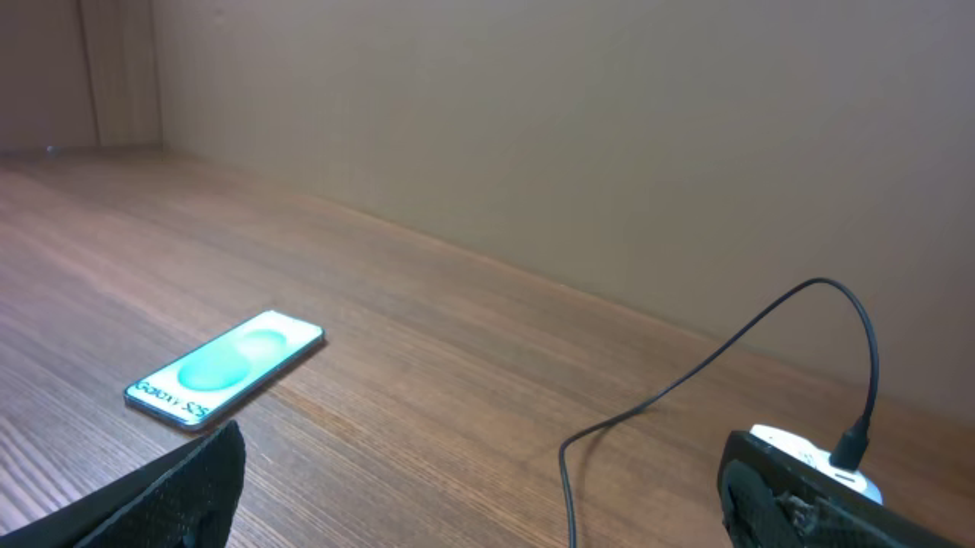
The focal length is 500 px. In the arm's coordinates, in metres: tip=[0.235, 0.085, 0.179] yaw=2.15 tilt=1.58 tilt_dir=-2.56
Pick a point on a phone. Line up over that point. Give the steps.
Phone: at (191, 390)
Spot straight below the gripper: below the image
Offset right in the image: about -0.181 m
Offset up in the image: about 0.214 m
Image right, in the arm's axes = (cos(yaw), sin(yaw)) = (cos(2.15), sin(2.15)) = (-0.547, 0.837)
Image up, in the arm's axes = (-sin(yaw), cos(yaw)) = (-0.837, -0.547)
Move = offset right * image right + offset up * image up = -0.181 * (-0.547, 0.837) + 0.214 * (-0.837, -0.547) = (-0.080, -0.269) m
Goal = tip + move = (0.235, 0.085) + (-0.080, -0.269) = (0.155, -0.184) m
Distance to move = sqrt((-0.080)^2 + (-0.269)^2) = 0.281 m
Already lined up (within 0.02 m)? 0.281 >= 0.02, so no
